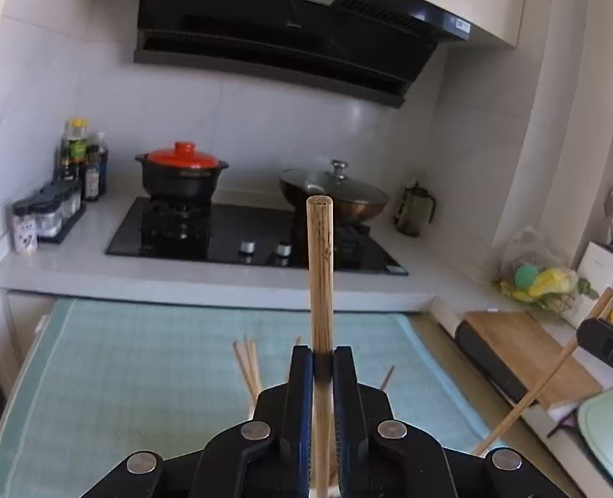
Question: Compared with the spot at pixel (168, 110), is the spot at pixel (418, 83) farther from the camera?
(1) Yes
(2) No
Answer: (1) Yes

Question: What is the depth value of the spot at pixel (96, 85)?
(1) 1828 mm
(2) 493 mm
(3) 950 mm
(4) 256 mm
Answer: (3) 950 mm

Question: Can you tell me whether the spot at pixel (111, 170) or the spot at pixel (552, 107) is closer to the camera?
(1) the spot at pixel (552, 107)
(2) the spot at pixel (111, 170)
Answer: (1) the spot at pixel (552, 107)

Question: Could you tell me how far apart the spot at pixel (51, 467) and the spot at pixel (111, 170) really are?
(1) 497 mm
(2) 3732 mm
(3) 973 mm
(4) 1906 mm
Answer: (3) 973 mm

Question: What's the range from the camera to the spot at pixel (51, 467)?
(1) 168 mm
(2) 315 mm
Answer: (2) 315 mm

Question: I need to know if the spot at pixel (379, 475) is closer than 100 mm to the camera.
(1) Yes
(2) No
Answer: (1) Yes

